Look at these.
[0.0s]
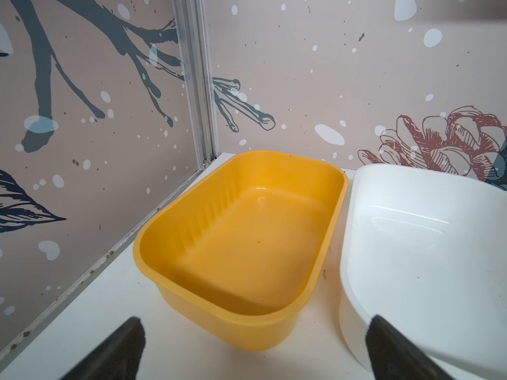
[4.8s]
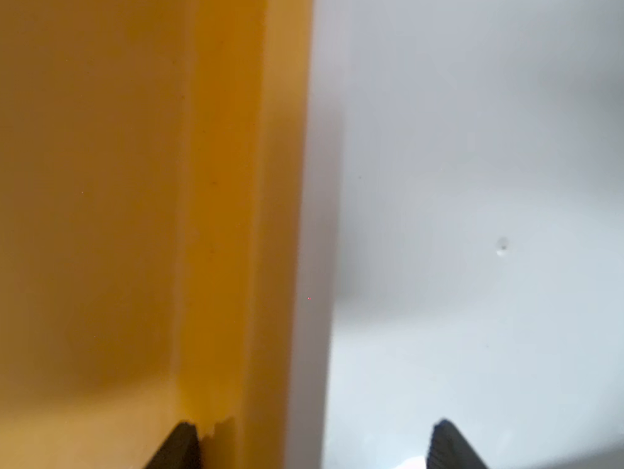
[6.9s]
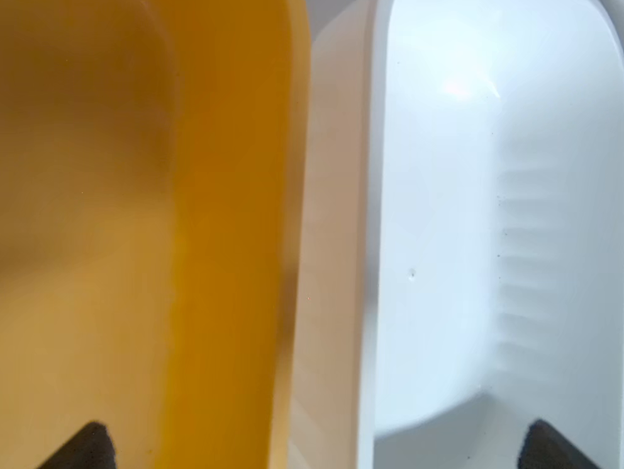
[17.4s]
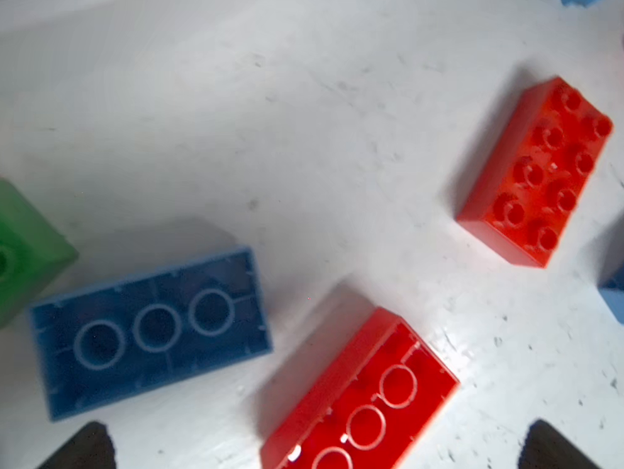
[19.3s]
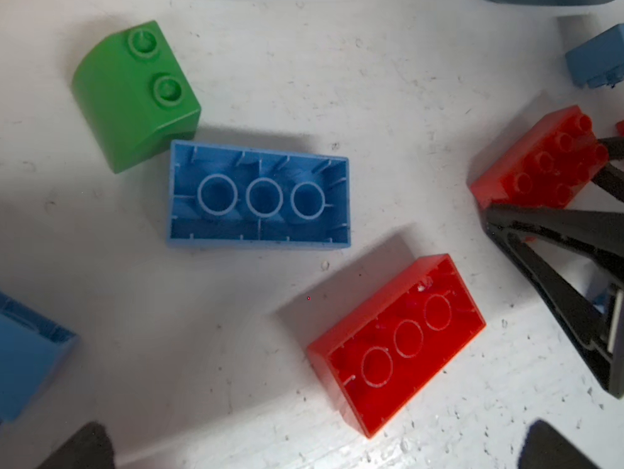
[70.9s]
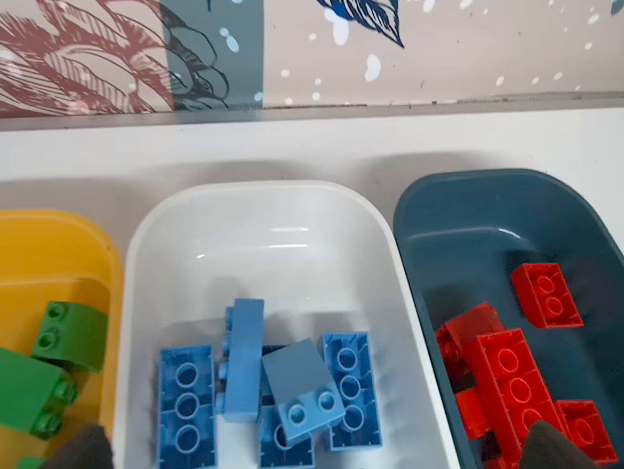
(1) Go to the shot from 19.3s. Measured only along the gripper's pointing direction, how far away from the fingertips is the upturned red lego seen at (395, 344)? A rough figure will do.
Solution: roughly 2 inches
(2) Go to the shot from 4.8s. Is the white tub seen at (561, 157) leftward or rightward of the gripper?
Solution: right
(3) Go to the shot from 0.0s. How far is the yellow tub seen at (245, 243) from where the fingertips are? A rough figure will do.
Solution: roughly 8 inches
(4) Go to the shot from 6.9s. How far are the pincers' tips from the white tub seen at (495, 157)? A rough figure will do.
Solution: roughly 8 inches
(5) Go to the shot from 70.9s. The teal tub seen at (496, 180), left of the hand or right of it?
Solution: right
